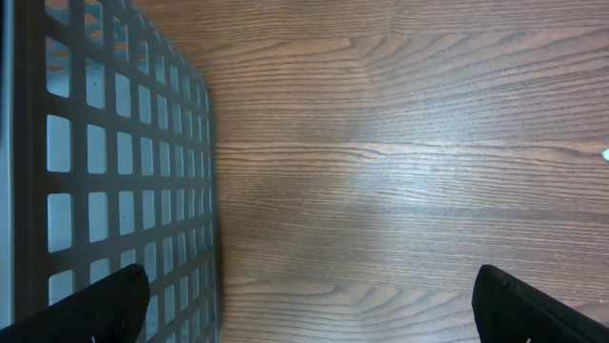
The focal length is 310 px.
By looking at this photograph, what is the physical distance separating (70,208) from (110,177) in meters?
0.033

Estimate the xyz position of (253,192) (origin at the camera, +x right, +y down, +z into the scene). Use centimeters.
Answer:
(-6.2, 2.4, 37.1)

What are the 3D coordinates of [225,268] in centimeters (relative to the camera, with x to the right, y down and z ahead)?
(-9.8, 11.6, 37.4)

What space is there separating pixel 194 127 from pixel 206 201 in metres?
0.082

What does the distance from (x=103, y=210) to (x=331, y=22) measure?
0.311m

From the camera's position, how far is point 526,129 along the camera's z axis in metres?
0.327

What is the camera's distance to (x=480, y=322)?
0.295 feet

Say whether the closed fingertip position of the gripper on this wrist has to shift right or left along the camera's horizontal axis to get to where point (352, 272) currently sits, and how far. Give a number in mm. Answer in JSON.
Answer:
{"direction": "right", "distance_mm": 54}

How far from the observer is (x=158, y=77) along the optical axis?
0.791 ft

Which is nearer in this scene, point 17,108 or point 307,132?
point 17,108

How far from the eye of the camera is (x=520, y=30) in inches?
13.03

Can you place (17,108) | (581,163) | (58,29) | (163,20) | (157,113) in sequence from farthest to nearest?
(163,20), (581,163), (157,113), (58,29), (17,108)

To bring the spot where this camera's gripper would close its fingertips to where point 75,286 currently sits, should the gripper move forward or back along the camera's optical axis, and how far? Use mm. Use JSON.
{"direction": "forward", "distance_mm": 49}

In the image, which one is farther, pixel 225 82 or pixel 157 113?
pixel 225 82

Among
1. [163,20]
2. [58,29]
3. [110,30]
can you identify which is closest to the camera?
[58,29]

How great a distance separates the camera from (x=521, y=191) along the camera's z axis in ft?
1.070

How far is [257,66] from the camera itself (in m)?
0.375

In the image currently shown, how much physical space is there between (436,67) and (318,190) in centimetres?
19.1

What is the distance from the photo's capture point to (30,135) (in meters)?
0.127

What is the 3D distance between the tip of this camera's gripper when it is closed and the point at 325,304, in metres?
0.286

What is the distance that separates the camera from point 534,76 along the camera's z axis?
0.328 meters

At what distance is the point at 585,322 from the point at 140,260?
21.5 centimetres

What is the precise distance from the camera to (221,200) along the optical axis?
37.7cm

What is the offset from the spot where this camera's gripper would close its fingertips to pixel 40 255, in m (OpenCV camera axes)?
(-0.110, 0.001, 0.032)

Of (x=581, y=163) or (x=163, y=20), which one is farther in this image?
(x=163, y=20)

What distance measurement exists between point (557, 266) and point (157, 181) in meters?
0.395

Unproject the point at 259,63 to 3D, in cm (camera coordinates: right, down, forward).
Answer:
(-5.6, -13.3, 37.5)
